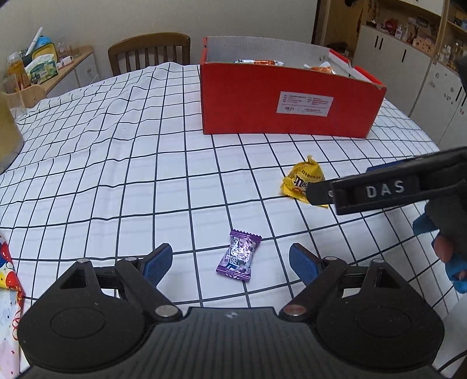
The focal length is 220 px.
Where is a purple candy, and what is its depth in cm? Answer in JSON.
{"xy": [239, 255], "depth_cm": 18.0}
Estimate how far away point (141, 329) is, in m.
0.05
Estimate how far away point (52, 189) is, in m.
0.23
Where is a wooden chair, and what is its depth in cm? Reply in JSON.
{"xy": [149, 49], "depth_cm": 89.8}
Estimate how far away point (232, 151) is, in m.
0.28
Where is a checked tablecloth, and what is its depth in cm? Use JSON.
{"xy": [122, 163], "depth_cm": 25.9}
